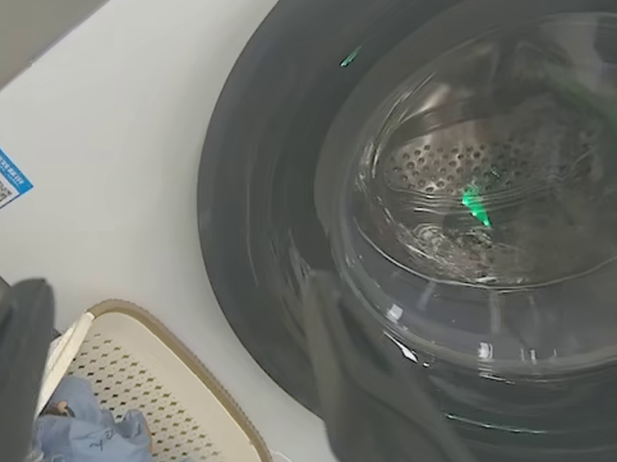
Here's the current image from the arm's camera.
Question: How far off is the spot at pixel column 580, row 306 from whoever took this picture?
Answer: Maybe 562 mm.

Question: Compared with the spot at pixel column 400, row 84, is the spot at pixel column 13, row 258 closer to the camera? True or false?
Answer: false

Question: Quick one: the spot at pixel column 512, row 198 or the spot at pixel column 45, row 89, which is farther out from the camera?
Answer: The spot at pixel column 512, row 198 is further away.

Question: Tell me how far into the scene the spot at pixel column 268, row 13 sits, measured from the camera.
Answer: Depth: 375 mm.

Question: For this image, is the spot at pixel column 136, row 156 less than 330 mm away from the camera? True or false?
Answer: false

